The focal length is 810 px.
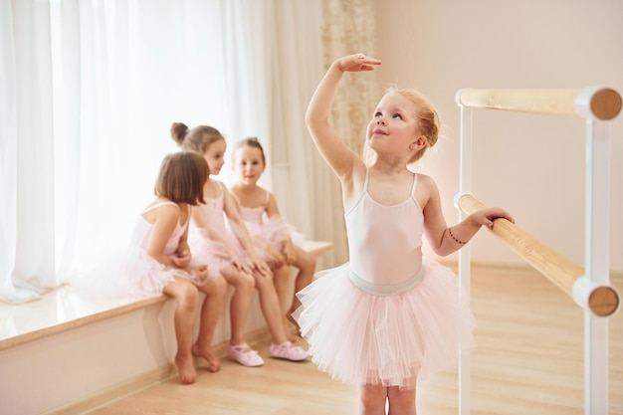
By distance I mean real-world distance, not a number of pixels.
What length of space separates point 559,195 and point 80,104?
8.83 ft

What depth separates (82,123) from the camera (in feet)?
10.2

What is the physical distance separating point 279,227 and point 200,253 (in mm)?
450

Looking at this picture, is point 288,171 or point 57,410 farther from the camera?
point 288,171

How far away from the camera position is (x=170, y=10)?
11.3 ft

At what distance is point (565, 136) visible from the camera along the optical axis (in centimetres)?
441

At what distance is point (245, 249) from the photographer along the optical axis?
330 centimetres

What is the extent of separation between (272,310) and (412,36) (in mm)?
2303

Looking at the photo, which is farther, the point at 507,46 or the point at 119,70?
the point at 507,46

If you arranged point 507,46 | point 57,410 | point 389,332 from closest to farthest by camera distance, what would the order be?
point 389,332, point 57,410, point 507,46

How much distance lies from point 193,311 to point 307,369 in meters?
0.48

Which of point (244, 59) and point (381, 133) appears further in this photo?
point (244, 59)

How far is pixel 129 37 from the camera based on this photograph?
3.31 metres

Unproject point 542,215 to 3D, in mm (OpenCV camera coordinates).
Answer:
(1291, 44, 4535)

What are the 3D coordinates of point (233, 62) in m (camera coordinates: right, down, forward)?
(-0.36, -0.67, 3.74)

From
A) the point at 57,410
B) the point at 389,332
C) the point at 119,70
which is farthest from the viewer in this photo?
the point at 119,70

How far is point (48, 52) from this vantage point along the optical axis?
2.87 m

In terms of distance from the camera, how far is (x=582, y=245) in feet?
14.5

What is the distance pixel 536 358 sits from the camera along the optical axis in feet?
9.92

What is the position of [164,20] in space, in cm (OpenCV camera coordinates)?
(-62, -79, 343)

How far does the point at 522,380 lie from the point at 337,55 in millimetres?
2166

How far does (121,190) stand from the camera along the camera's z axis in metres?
3.31

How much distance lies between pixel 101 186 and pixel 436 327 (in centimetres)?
174
